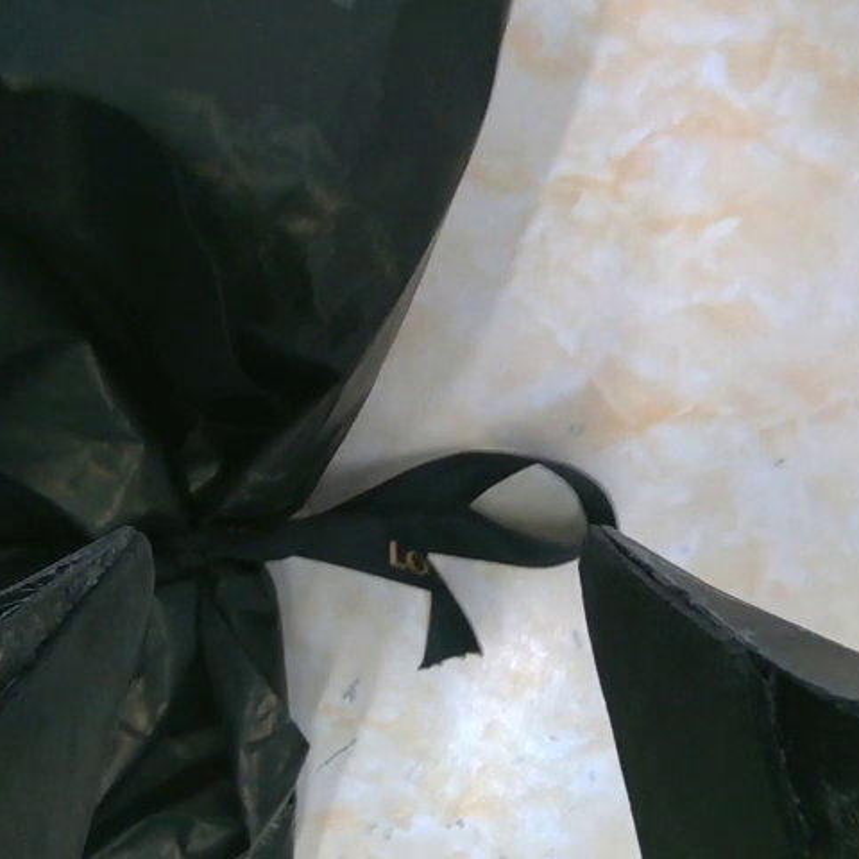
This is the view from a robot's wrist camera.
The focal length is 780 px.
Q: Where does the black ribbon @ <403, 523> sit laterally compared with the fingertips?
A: right: 1.1 cm
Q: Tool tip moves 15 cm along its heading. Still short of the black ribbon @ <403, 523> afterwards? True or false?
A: false
